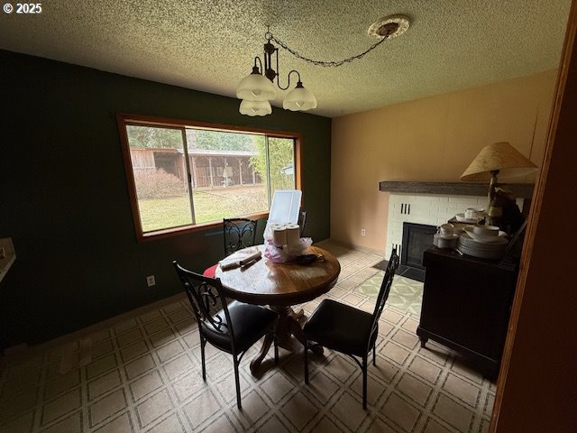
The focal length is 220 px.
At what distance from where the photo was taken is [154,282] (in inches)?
94.7

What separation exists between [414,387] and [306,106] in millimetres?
2048

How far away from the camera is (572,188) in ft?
1.57

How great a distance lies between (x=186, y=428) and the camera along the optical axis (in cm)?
129

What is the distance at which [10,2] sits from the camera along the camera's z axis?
46.2 inches

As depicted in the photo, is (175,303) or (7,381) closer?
(7,381)

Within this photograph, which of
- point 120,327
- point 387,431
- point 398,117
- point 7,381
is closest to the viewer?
point 387,431

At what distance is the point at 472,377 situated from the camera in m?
1.56

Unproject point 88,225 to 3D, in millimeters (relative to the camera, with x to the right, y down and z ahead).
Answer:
(-1766, 76, 1987)

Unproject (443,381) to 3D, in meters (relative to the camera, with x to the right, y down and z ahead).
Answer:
(1.06, 1.13, 1.54)

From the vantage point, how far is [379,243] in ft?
12.4

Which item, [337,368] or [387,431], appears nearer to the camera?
[387,431]

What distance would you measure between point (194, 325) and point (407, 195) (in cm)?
308

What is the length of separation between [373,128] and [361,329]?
10.2ft

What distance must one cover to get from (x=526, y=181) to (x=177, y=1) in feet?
11.5

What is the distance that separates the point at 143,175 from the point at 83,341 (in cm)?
158

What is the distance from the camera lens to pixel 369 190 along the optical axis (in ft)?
12.3

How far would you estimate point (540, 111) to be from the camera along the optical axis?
7.52 ft

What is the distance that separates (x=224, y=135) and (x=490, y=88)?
3128 millimetres

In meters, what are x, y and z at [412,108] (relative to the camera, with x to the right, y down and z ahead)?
(1.71, -1.49, 3.10)

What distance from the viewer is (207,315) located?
137 centimetres

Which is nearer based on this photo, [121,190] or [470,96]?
[121,190]

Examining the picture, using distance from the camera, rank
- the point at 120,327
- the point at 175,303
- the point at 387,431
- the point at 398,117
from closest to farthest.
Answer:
1. the point at 387,431
2. the point at 120,327
3. the point at 175,303
4. the point at 398,117
